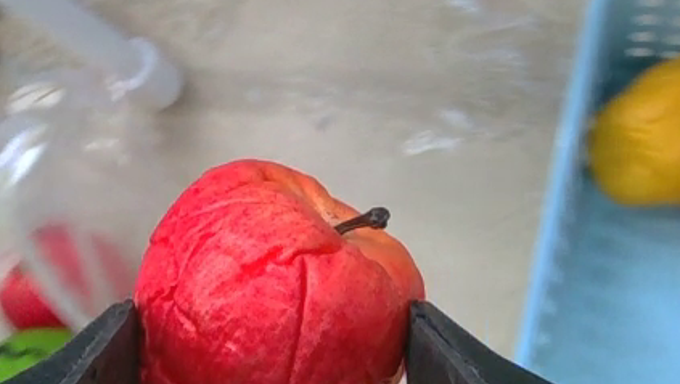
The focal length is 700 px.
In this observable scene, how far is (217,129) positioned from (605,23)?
0.768 feet

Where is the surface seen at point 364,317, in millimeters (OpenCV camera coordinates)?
(4, 24, 133)

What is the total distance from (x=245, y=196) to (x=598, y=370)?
0.860 ft

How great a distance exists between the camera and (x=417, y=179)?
399 mm

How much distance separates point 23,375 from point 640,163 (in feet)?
0.94

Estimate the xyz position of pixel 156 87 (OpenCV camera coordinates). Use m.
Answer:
(-0.113, -0.064, 0.422)

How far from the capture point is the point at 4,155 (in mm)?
222

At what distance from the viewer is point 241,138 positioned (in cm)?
43.7

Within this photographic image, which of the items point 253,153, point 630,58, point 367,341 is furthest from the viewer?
point 253,153

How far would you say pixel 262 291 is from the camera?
12.9cm

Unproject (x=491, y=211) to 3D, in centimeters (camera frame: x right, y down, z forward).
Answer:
(8.0, 1.0, 38.3)

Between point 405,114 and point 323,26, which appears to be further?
point 323,26

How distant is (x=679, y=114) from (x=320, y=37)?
8.34 inches

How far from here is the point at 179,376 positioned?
13.0cm

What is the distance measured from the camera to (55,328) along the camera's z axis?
1.169 feet

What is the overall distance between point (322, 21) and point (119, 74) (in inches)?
5.10

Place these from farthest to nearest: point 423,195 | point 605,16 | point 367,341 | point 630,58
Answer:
point 423,195
point 630,58
point 605,16
point 367,341

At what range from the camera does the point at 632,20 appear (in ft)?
1.08

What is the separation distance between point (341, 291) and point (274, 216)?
22 millimetres

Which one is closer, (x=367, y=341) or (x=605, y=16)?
(x=367, y=341)

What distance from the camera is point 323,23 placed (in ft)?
1.44

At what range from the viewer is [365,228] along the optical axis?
0.15m
